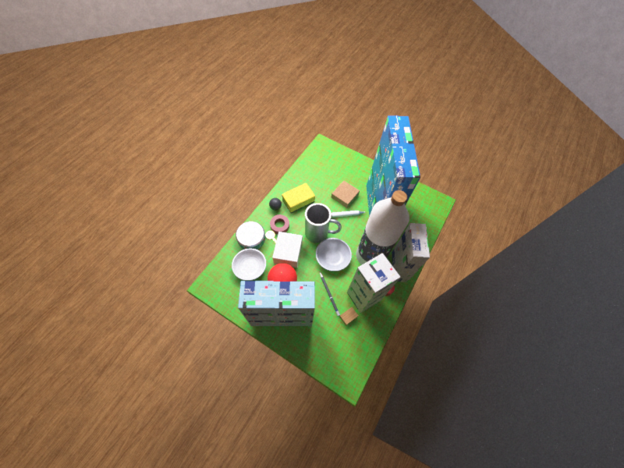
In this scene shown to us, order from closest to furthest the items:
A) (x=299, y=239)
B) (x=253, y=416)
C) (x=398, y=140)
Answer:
1. (x=398, y=140)
2. (x=299, y=239)
3. (x=253, y=416)

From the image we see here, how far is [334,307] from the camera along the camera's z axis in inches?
33.63

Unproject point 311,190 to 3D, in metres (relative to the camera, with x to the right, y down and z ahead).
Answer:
(-0.001, -0.137, 0.993)

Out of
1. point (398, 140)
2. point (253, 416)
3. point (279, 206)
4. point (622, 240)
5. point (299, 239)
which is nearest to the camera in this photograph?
point (622, 240)

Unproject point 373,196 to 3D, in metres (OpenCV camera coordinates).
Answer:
(0.185, -0.114, 0.945)

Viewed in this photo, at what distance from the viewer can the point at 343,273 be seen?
2.976 feet

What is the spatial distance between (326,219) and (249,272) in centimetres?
27.2

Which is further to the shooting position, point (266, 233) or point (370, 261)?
point (266, 233)

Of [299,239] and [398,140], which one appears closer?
[398,140]

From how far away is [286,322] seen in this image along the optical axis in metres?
0.791

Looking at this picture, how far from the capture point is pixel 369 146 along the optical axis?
2.219m

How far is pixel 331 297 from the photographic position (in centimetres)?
86.5

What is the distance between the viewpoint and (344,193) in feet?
3.301

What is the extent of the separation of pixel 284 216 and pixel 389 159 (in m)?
0.363

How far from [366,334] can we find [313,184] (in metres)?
0.503

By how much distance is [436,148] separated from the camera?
222.8 cm

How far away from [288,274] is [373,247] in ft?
0.762

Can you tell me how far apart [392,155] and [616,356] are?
527 millimetres

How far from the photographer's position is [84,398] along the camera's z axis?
1.453 meters

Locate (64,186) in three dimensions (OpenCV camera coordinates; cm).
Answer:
(-156.8, -29.9, 198.3)

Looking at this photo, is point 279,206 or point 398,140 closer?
point 398,140

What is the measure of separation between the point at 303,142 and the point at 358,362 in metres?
1.730

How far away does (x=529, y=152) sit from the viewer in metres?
2.238
